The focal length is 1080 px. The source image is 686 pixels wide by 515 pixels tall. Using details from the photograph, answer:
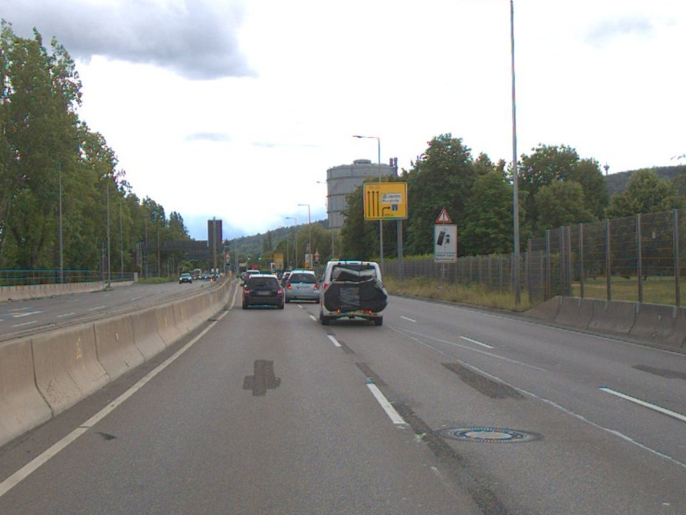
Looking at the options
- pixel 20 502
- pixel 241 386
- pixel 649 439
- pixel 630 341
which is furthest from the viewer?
pixel 630 341

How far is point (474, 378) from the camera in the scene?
54.5 feet

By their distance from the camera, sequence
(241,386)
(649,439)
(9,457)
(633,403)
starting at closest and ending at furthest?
(9,457)
(649,439)
(633,403)
(241,386)

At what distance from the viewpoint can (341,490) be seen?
7.69m

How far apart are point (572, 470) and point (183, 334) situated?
17323 mm

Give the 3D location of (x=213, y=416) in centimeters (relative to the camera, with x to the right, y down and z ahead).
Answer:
(-140, 165, 1166)

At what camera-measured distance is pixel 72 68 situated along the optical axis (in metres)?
78.1

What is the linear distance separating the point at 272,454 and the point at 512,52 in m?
32.7

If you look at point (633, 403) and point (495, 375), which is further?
point (495, 375)

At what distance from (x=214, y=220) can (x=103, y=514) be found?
47682 mm

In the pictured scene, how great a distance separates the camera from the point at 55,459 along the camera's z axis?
8826 mm

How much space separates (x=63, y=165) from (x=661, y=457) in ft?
239

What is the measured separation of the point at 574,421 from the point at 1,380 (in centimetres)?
596

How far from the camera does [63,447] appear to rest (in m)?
9.48

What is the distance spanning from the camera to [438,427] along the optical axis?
36.3 feet

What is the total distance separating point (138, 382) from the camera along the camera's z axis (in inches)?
600

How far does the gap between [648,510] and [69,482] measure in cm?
410

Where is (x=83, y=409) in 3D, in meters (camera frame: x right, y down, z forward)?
(-2.93, 1.63, 12.09)

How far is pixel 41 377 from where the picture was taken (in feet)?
37.6

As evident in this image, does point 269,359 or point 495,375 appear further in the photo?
point 269,359

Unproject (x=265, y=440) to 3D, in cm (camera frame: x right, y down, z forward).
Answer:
(-72, 162, 1003)

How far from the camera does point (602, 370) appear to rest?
1800cm

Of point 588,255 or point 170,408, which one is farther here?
point 588,255
